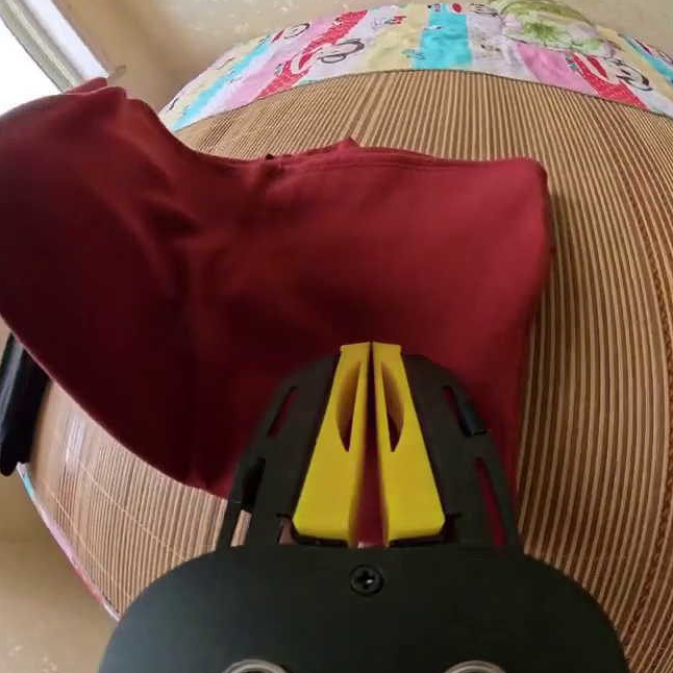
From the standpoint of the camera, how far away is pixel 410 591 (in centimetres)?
3.9

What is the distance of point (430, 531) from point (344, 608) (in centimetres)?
2.7

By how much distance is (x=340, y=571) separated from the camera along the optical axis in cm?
4.4

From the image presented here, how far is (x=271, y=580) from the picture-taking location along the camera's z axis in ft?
0.139

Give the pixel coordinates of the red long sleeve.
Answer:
(282, 262)

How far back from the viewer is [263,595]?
0.040 m

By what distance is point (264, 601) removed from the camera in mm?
39

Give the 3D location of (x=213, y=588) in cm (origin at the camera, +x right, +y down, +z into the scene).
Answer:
(-2.4, 4.6, 4.0)

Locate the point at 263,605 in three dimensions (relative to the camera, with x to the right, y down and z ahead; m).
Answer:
(-0.014, 0.047, 0.038)

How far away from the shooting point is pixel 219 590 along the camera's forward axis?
0.040 m

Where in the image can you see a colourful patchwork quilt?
[449, 43]

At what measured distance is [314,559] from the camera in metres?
0.046

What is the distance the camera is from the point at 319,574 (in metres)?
0.043
